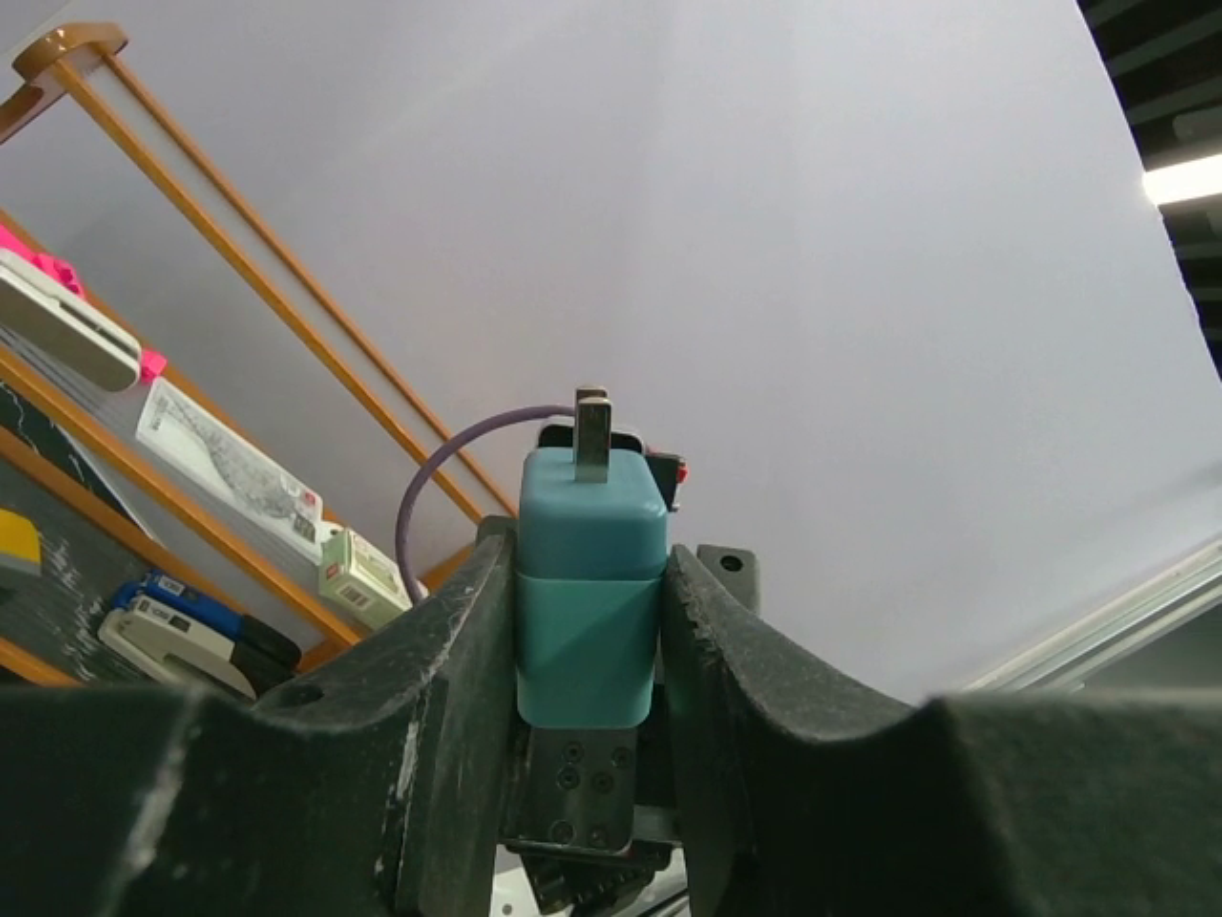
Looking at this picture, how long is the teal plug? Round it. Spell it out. six centimetres
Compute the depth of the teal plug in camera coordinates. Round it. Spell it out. thirteen centimetres
